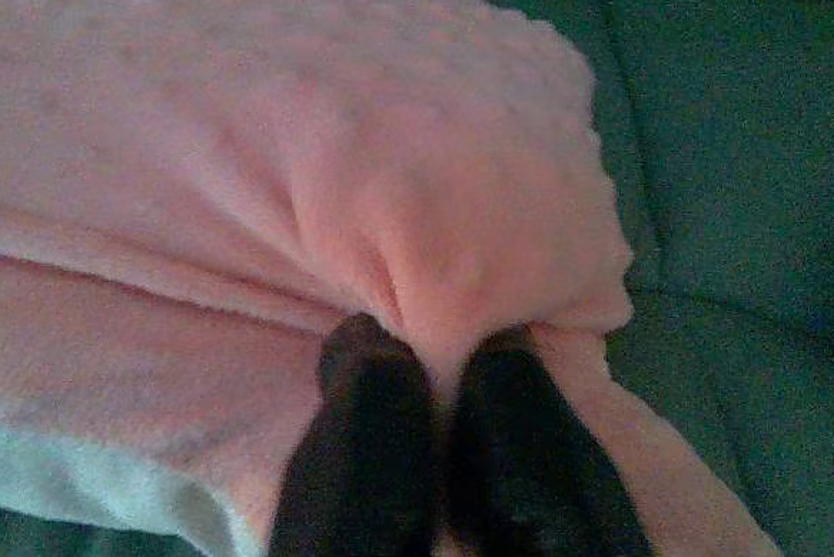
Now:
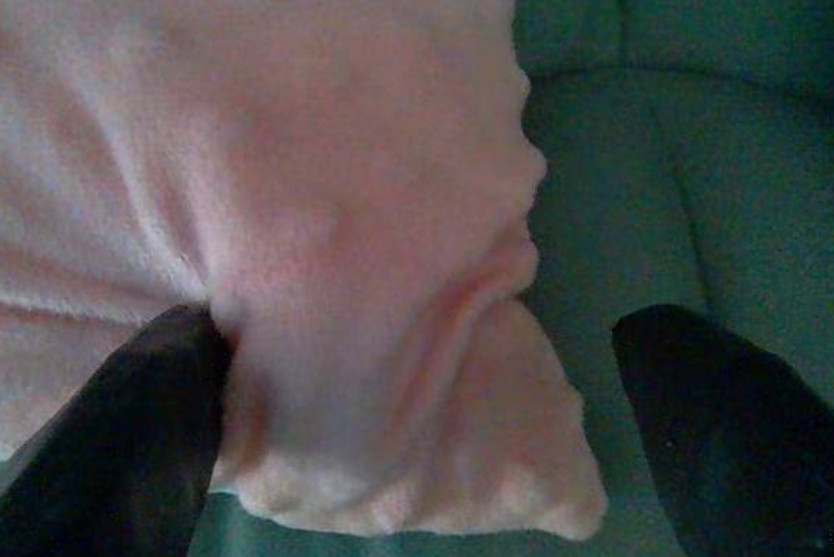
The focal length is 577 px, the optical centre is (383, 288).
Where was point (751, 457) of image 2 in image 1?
on the gripper
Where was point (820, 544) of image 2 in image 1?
on the gripper
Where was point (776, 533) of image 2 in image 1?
on the gripper
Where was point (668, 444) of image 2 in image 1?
on the gripper
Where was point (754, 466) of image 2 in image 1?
on the gripper
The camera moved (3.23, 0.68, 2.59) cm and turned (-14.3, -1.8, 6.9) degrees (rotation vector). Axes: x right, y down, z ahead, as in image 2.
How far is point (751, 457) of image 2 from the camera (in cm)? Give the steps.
In image 1: it moves with the camera, so can't triangulate
Depth by eye ≈ 6.5 cm
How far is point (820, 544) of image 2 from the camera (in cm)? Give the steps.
In image 1: it moves with the camera, so can't triangulate
Depth by eye ≈ 5.7 cm
